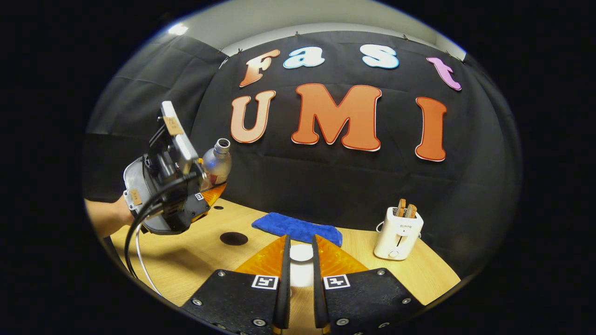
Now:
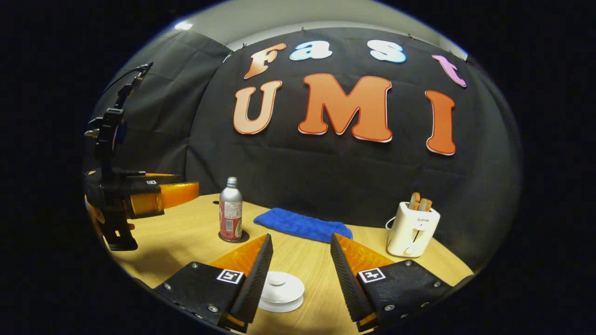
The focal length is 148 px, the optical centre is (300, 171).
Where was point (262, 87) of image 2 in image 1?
[257, 97]
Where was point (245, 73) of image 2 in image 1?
[240, 81]
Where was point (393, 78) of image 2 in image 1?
[384, 86]
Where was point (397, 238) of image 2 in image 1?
[382, 242]
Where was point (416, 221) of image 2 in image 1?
[399, 227]
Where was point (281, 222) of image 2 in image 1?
[276, 226]
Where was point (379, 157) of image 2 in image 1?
[368, 165]
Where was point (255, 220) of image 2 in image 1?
[253, 224]
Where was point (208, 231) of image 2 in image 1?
[210, 234]
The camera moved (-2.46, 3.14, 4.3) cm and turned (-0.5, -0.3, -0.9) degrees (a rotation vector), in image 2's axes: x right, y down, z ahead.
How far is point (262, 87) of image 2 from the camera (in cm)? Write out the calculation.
Match in image 1: (257, 97)
Lens distortion: too large to triangulate
Depth ~ 67.7 cm
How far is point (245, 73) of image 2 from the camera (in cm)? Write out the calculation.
Match in image 1: (240, 81)
Lens distortion: too large to triangulate
Depth ~ 75.2 cm
